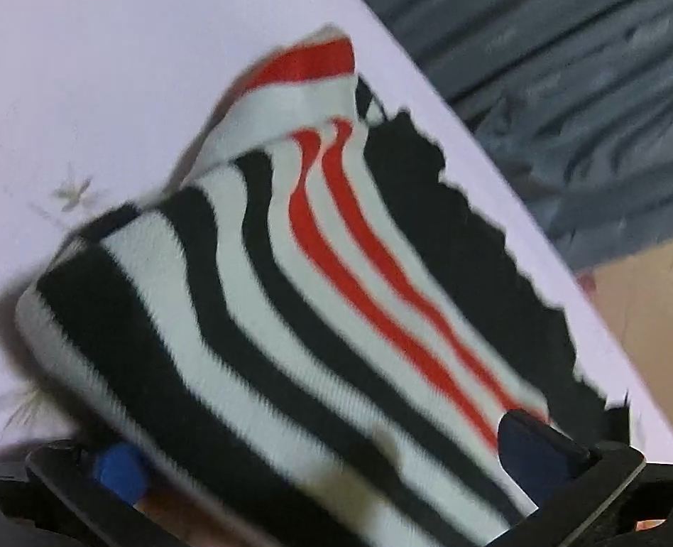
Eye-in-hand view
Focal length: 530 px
Operator: what depth is the point at (508, 73) at
Robot: ~1.31 meters
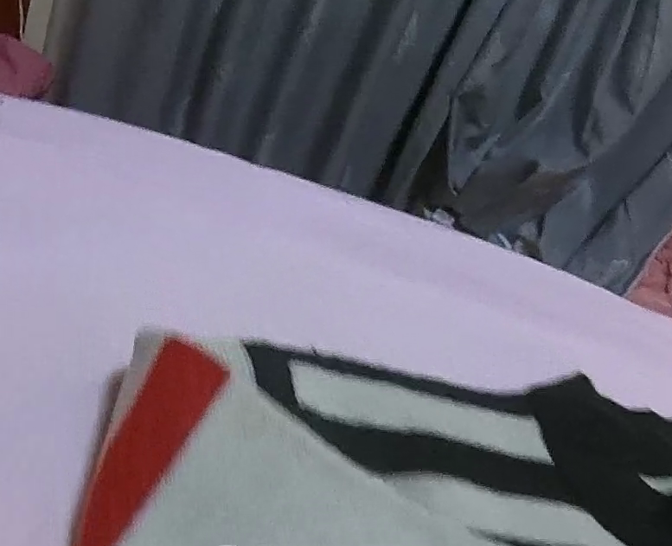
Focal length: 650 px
Operator: what depth is the point at (88, 125) at
Robot: ~0.34 meters
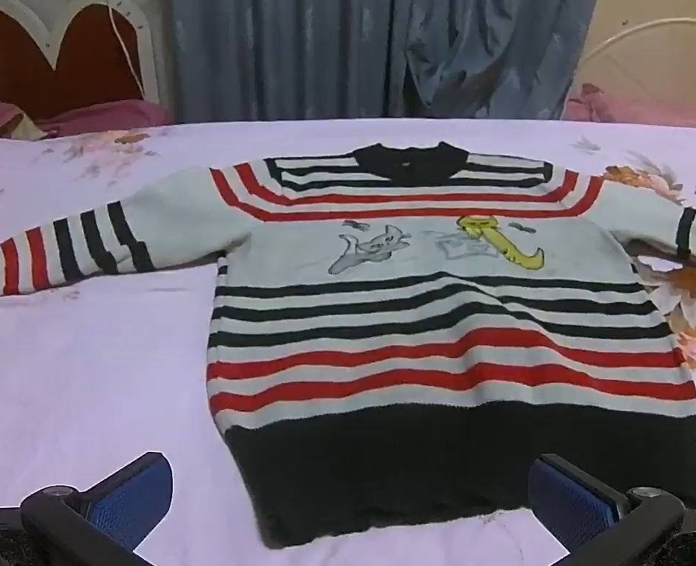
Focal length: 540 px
Operator: what depth is the point at (251, 186) at
Robot: ~0.65 meters
